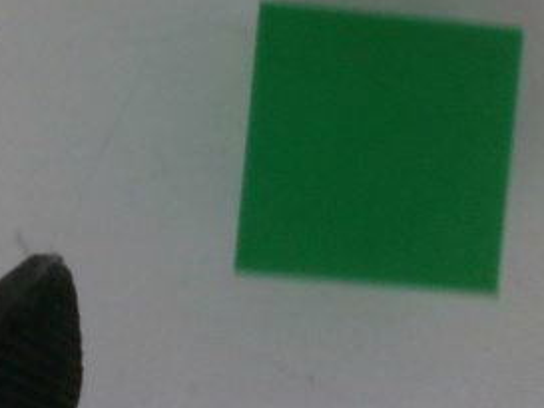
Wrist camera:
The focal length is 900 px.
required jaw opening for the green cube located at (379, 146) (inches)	2.1
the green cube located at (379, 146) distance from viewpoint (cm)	16.7
